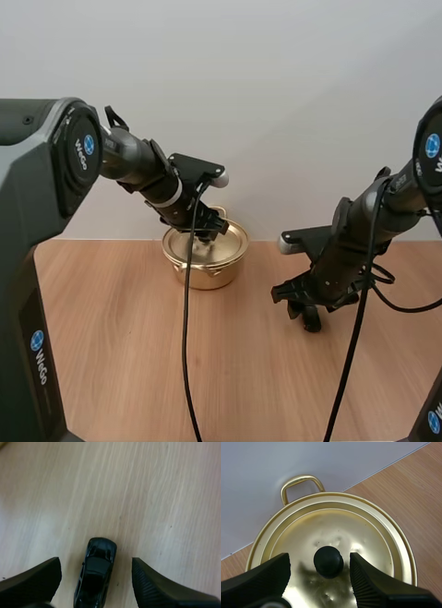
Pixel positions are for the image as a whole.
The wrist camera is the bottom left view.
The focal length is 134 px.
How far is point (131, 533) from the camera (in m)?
0.135
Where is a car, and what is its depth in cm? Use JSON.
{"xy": [95, 575], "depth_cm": 11.1}
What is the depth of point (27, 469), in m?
0.141
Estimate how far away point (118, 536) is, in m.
0.135
